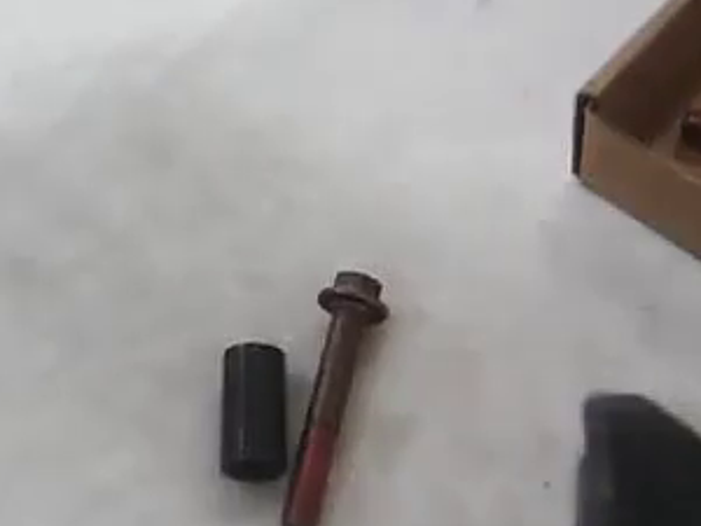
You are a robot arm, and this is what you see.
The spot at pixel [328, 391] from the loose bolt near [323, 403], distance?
Roughly 0.003 meters
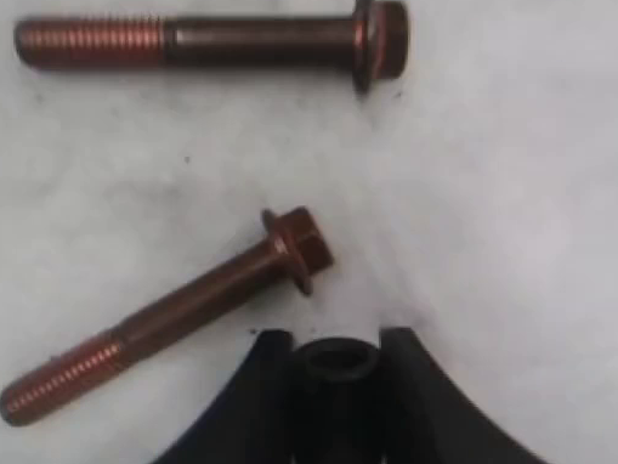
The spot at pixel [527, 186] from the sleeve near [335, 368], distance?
Roughly 0.075 meters
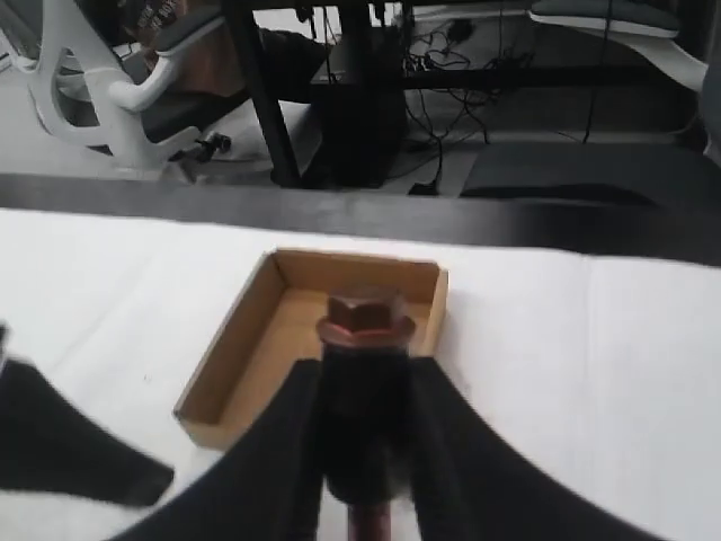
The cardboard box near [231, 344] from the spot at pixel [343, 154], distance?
Roughly 1.400 meters
